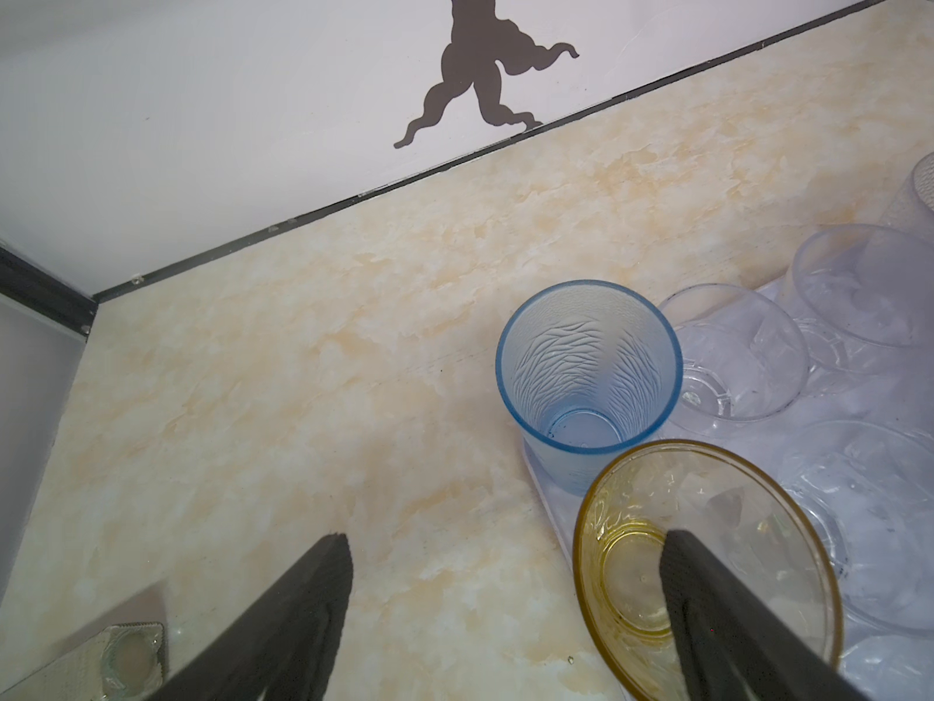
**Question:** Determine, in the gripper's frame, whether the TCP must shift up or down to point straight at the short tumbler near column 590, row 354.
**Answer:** Down

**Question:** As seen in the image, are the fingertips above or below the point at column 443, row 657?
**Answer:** Above

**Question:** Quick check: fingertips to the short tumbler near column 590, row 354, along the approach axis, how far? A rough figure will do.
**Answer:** ~0.15 m

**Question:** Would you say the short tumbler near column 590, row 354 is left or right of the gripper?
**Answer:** Right

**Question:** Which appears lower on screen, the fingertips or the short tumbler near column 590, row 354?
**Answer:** The fingertips

